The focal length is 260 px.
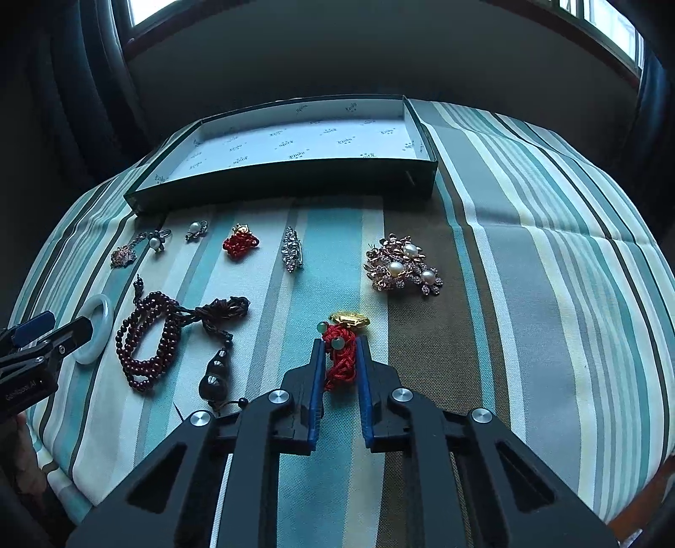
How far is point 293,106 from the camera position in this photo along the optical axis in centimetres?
31.3

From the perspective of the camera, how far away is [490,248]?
0.164 metres

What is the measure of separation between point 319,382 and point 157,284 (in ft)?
0.549

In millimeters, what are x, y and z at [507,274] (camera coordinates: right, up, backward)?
(115, 6, -151)

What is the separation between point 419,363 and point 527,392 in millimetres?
69

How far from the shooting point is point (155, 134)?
2.221ft

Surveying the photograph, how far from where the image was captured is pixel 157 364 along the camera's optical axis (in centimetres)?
12.3

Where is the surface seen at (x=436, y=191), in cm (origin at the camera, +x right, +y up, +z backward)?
(8.4, 8.0, -20.4)

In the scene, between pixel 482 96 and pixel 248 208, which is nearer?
pixel 248 208

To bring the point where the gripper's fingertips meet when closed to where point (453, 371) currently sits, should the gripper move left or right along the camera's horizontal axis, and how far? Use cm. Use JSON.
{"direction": "right", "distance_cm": 5.8}

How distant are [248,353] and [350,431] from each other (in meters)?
0.071

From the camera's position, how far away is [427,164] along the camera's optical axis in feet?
0.571

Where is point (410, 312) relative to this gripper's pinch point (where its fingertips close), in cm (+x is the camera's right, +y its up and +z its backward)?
(3.9, 1.9, -1.4)

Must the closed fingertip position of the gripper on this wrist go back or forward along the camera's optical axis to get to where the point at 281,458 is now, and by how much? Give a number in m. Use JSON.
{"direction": "back", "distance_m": 0.026}

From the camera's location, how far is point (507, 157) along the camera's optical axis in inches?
9.72

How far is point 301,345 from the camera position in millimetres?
138

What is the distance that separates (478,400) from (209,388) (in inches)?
5.50

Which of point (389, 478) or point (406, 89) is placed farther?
point (406, 89)

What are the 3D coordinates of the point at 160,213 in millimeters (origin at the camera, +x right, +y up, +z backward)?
(-200, 77, -229)

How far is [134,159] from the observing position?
0.638 metres

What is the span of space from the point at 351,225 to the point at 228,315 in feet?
0.349

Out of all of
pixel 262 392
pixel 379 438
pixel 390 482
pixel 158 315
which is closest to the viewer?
pixel 379 438

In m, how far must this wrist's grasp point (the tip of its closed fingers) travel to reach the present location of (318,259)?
0.069

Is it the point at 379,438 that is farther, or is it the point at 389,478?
the point at 389,478

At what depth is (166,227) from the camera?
0.213 meters

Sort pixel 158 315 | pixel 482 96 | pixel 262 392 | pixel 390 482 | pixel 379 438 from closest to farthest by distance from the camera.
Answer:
pixel 379 438, pixel 390 482, pixel 262 392, pixel 158 315, pixel 482 96

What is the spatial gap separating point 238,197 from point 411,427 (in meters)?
0.225
